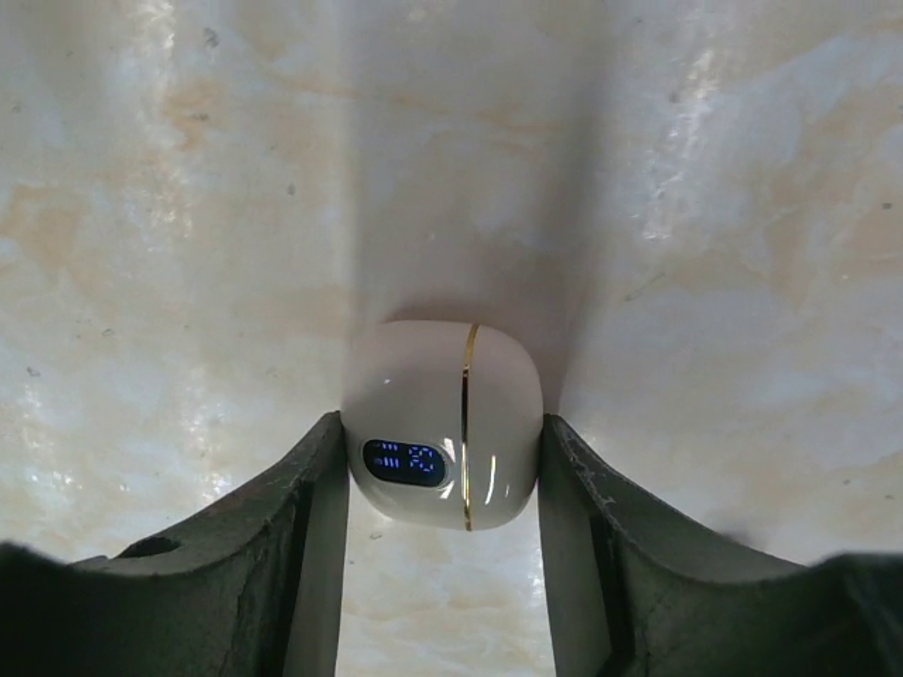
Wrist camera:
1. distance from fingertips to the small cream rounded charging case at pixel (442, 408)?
Looks like 2.5 cm.
